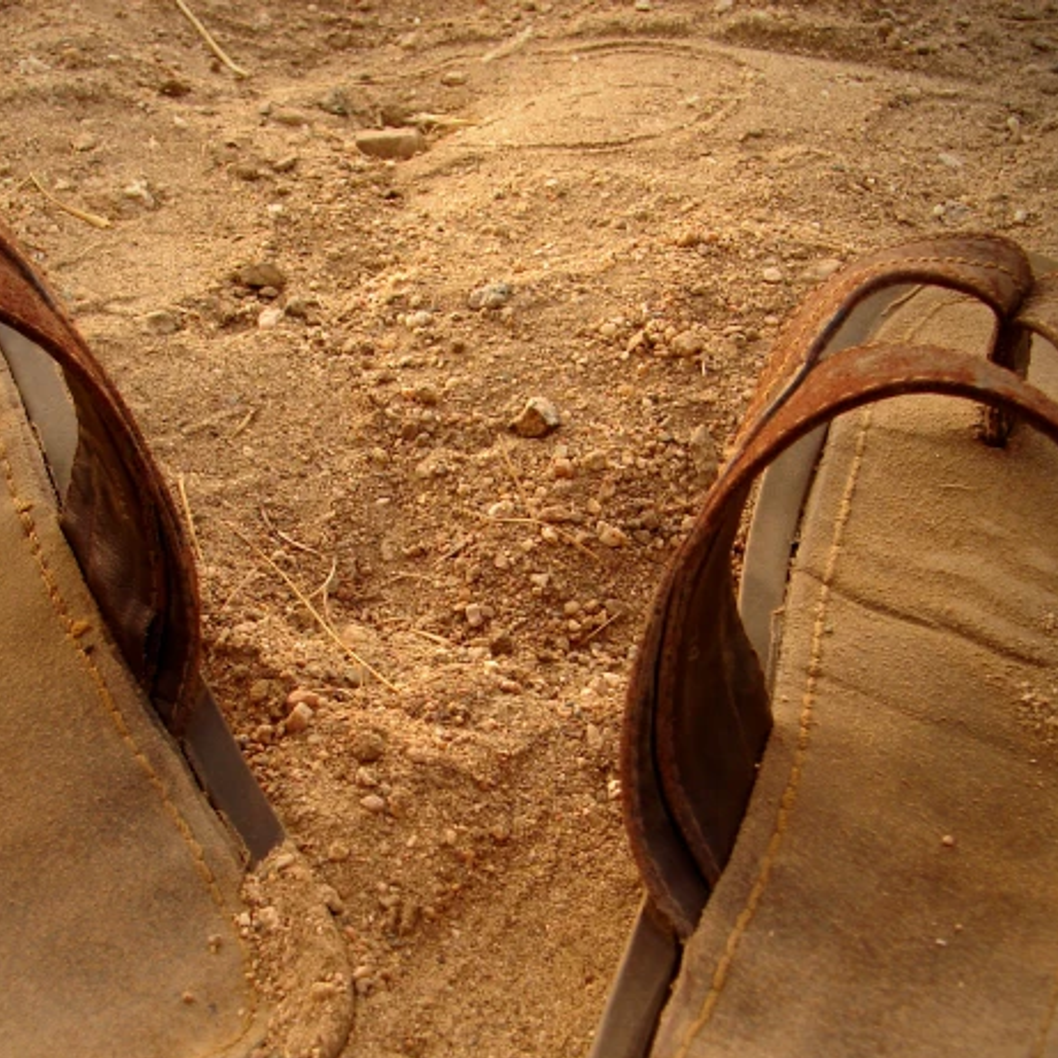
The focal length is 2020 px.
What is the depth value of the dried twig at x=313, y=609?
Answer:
443 mm.
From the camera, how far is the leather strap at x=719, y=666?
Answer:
377 mm.
